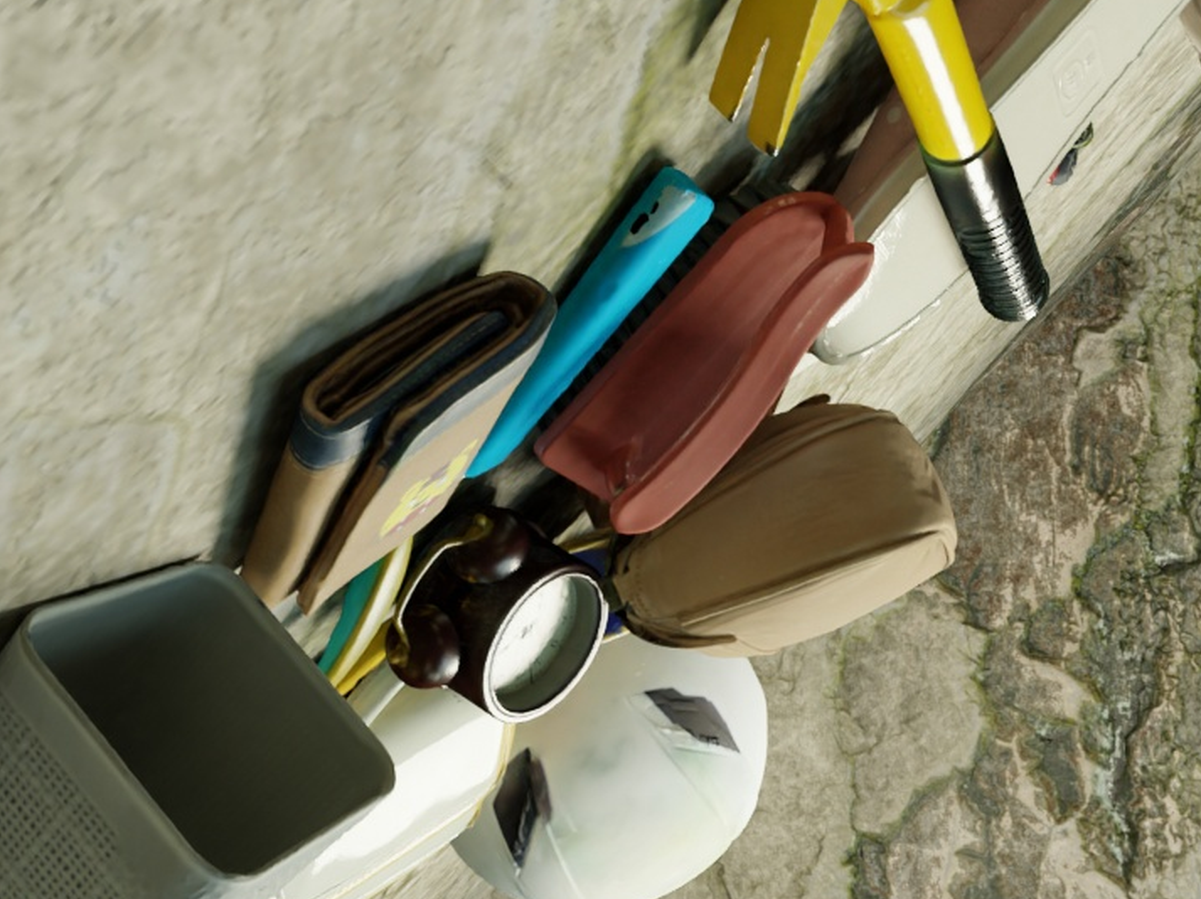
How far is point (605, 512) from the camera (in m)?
0.70
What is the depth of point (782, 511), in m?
0.66
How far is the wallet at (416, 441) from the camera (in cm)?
46.9
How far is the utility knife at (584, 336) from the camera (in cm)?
54.8
